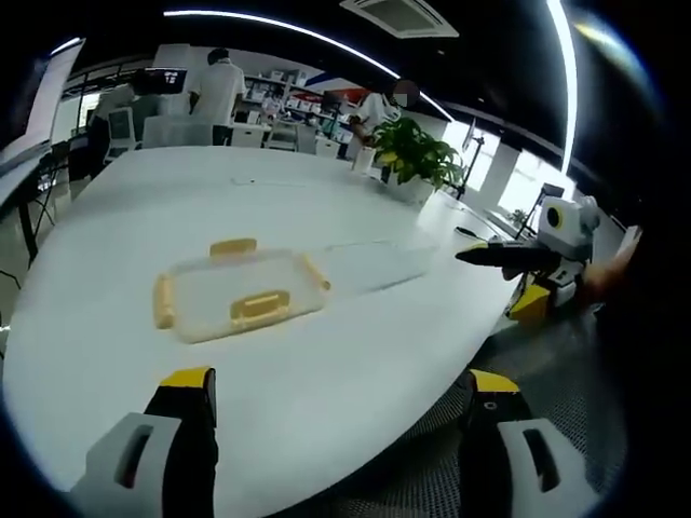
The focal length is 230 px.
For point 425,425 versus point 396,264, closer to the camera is point 425,425.
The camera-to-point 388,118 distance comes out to one hundred forty-eight centimetres.
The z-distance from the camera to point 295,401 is sixteen centimetres.
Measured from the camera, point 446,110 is four hundred fifty-nine centimetres away.
